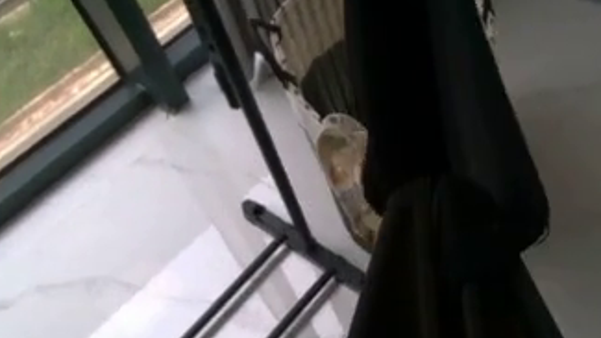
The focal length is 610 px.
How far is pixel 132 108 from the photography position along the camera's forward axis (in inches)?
63.10

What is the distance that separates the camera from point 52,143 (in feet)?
5.063

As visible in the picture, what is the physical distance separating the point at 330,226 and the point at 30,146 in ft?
2.490

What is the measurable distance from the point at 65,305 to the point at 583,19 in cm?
141.9

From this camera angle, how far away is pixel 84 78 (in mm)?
1560

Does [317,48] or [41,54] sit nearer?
[317,48]

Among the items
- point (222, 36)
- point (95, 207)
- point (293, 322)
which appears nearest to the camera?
point (222, 36)

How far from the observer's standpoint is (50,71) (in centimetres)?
149.6

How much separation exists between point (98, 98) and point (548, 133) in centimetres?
109.9

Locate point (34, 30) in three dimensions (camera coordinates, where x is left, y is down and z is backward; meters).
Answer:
(0.578, -0.302, -1.437)

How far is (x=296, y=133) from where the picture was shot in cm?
148.3

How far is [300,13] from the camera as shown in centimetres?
109.2

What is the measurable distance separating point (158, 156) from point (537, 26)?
3.369 ft

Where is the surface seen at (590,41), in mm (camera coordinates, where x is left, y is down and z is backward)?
(-738, -327, -1467)

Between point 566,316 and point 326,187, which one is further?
point 326,187

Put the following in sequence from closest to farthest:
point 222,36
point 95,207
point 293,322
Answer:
1. point 222,36
2. point 293,322
3. point 95,207

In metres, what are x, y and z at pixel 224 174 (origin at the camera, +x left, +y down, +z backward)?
(0.170, 0.015, -1.441)

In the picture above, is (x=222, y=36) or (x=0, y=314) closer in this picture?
(x=222, y=36)

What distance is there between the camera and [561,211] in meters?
1.169

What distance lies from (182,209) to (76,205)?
26.6 cm

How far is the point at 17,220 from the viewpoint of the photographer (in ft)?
4.852

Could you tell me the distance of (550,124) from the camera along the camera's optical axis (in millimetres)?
1324

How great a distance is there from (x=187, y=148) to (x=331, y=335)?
64.1 cm
